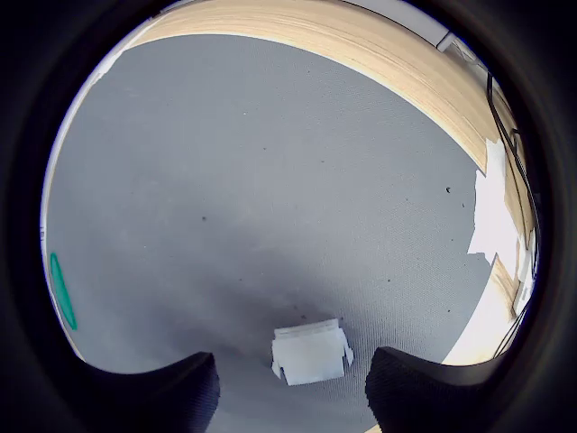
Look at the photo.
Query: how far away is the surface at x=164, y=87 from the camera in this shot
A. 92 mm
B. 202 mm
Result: A
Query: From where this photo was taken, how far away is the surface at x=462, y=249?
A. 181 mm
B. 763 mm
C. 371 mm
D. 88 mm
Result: D
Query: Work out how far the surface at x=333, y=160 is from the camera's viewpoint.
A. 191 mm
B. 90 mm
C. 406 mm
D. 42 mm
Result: B
